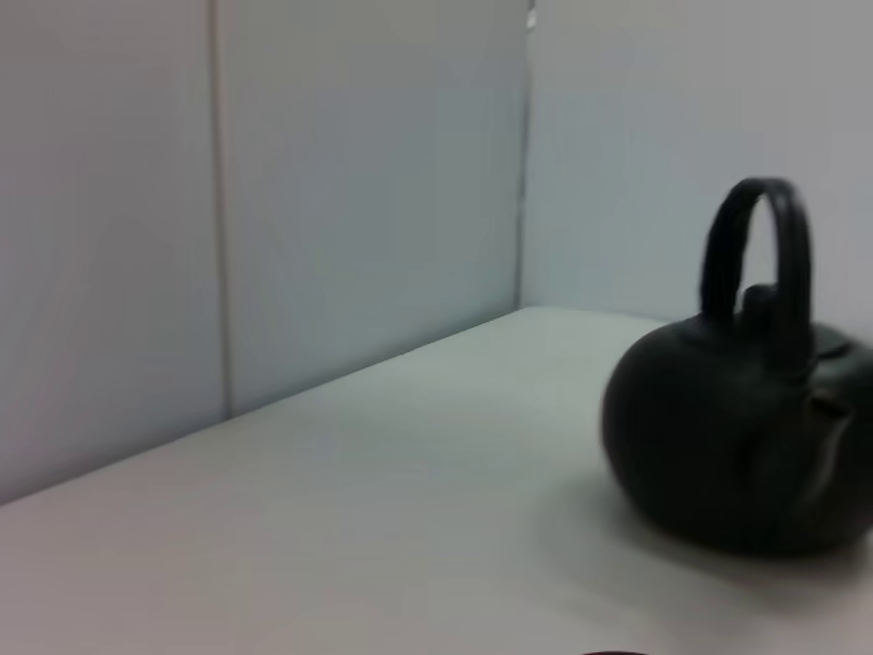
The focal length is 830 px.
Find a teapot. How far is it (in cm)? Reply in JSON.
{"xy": [744, 442], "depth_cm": 32.2}
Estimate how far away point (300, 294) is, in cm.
57.4
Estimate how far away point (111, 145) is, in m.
0.436
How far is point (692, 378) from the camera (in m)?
0.346
